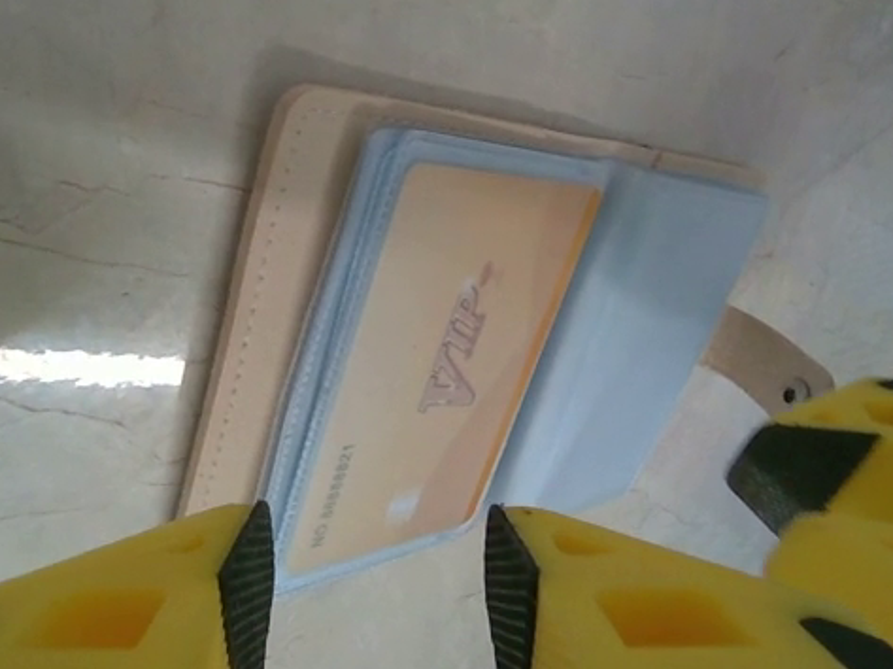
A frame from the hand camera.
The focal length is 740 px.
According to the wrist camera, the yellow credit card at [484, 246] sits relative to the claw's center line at 14 mm up.
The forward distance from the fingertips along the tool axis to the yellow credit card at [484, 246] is 58 mm.
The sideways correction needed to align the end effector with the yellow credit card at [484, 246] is 20 mm to the right.
